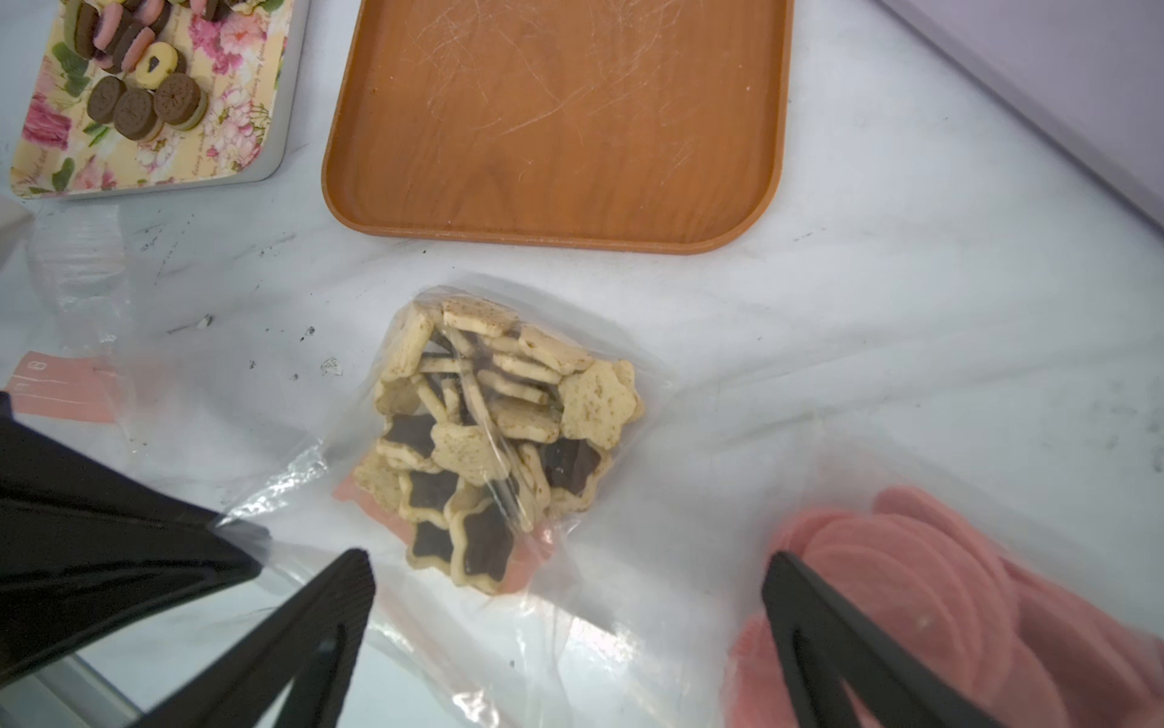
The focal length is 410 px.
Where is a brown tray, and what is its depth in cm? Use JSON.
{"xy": [562, 125], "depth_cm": 19.9}
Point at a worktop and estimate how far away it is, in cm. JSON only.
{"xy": [913, 301], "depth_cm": 15.5}
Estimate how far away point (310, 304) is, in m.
0.217
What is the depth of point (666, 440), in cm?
16.7
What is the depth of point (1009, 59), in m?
0.159
